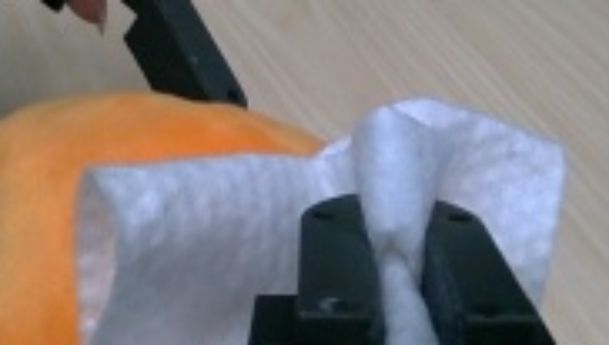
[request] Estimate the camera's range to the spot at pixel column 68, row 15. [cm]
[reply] 33.0 centimetres.
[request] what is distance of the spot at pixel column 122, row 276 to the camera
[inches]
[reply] 3.9 inches.
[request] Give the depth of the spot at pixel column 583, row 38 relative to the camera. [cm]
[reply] 35.9 centimetres.
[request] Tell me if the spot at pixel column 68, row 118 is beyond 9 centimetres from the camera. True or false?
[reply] True.
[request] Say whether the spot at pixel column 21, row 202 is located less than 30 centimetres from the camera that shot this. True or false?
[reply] True.
